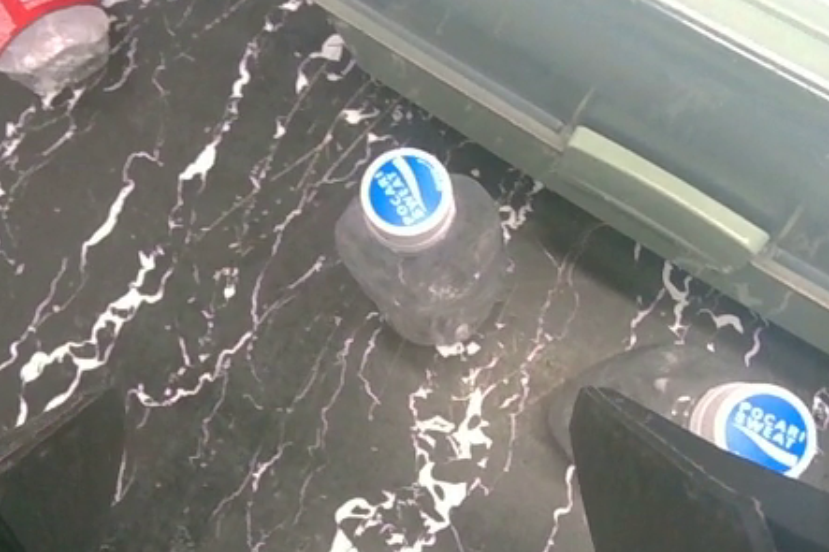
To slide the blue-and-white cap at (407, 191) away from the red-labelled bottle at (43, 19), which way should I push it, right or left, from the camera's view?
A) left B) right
B)
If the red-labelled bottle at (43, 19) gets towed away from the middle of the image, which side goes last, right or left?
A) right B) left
A)
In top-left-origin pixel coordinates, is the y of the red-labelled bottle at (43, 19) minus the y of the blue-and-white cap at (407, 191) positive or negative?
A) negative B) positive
A)
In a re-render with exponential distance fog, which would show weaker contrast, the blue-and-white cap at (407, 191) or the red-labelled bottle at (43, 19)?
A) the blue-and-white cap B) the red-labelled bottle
B)
